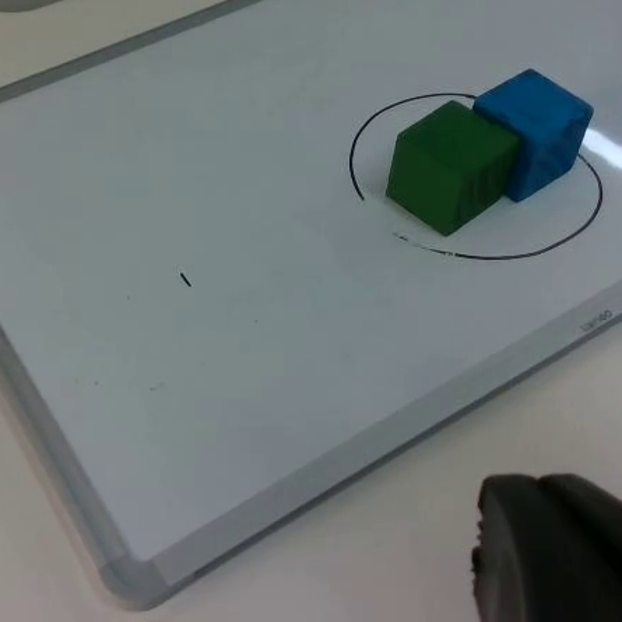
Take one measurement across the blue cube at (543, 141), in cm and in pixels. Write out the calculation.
Real span ~ 6.8 cm
Opposite edges: (510, 80), (562, 175)
Apparent span = sqrt((562 - 510)**2 + (175 - 80)**2) = 108 px
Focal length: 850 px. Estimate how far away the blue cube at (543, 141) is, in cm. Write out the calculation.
Depth = focal length * real span / apparent span = 850 * 6.8 / 108 = 53.5 cm
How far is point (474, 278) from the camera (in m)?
0.493
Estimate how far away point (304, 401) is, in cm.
44.8
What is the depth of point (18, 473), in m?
0.432
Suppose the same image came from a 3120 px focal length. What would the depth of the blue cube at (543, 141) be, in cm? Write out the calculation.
Depth = focal length * real span / apparent span = 3120 * 6.8 / 108 = 196.4 cm
